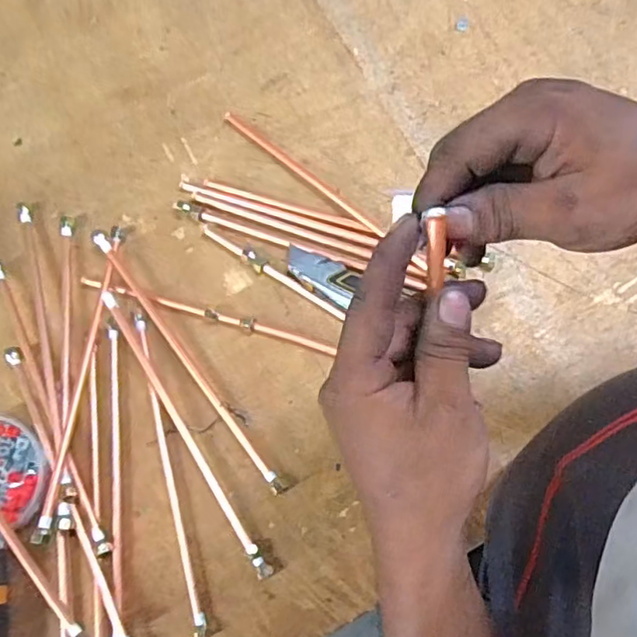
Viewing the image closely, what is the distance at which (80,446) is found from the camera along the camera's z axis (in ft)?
1.75

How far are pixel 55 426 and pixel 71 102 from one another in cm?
35.1

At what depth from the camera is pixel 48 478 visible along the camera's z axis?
0.53m

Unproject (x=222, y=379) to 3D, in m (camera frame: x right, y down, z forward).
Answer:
(-0.089, 0.061, 0.556)

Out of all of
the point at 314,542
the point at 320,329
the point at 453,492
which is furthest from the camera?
the point at 320,329

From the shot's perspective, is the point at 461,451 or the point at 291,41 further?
the point at 291,41

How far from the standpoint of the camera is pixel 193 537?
51.5cm

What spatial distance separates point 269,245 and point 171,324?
0.401 ft

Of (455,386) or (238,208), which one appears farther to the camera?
(238,208)

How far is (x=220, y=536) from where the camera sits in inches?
20.18

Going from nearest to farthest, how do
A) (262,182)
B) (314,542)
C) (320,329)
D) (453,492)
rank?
(453,492)
(314,542)
(320,329)
(262,182)

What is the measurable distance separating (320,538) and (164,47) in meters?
0.54

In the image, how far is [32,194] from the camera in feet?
2.11

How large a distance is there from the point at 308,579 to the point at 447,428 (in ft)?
1.03

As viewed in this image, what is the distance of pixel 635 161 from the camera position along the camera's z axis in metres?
0.23

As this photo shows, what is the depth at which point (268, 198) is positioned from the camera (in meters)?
0.61

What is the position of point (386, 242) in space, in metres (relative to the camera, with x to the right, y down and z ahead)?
(0.030, -0.030, 0.252)

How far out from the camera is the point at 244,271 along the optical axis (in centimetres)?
58.9

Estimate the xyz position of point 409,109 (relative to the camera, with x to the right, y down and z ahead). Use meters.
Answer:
(0.096, -0.210, 0.631)

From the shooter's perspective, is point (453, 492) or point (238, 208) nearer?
point (453, 492)

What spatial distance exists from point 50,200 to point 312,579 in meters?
0.46

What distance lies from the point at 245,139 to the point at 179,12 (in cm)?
17.6

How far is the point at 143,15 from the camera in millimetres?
701
